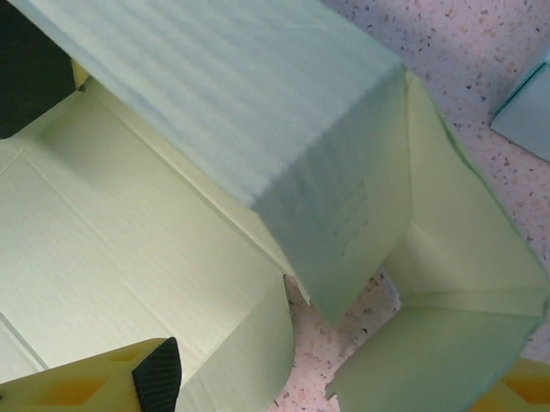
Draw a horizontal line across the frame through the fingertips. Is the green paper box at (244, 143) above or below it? above
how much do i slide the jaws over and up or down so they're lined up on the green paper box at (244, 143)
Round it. 0 in left, then 2 in up
